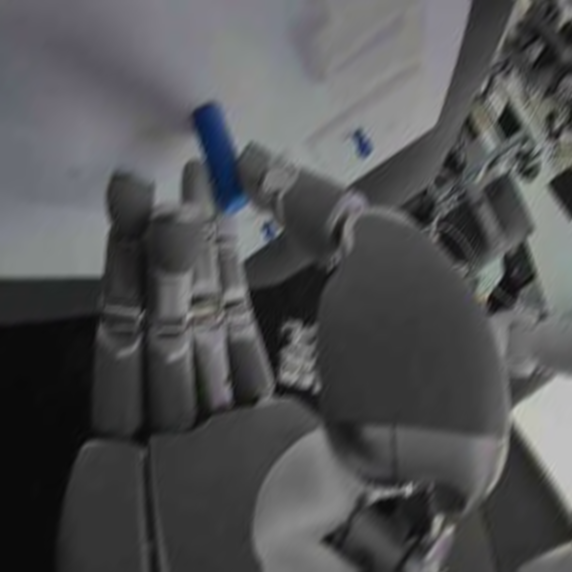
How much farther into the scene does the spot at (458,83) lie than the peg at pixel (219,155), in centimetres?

10.5

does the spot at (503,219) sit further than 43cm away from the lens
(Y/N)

Y

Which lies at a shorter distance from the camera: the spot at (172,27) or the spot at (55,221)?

spot at (172,27)

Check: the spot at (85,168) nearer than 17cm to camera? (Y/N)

Y

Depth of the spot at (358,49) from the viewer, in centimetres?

12.5

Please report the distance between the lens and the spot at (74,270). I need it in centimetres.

18.4

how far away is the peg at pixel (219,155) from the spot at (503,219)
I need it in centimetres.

159.4

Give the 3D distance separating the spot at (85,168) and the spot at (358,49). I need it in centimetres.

17.2

